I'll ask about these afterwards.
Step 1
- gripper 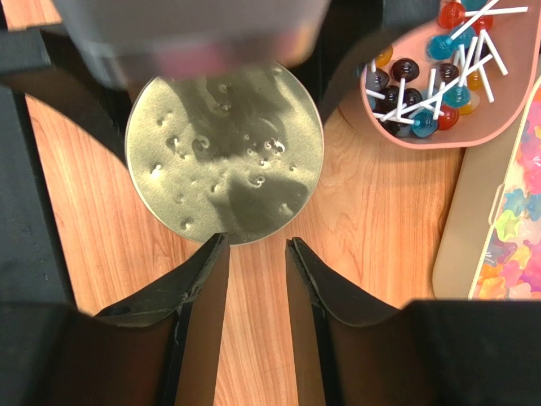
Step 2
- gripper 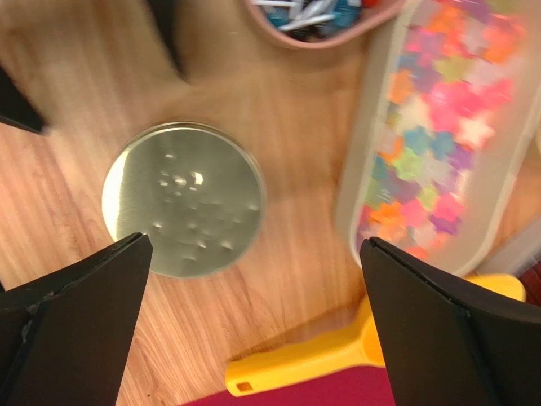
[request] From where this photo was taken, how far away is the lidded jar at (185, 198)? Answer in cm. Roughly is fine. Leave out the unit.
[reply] 21
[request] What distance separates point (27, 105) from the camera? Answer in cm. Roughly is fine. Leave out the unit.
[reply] 20
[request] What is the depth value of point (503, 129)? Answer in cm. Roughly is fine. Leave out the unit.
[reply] 23
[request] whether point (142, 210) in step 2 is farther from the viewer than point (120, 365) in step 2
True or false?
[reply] true
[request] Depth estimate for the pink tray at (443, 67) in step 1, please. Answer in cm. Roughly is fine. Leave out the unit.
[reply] 22
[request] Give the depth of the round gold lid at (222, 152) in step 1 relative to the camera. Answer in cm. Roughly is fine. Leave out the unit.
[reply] 15
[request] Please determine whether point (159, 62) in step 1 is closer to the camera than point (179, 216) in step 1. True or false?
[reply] true
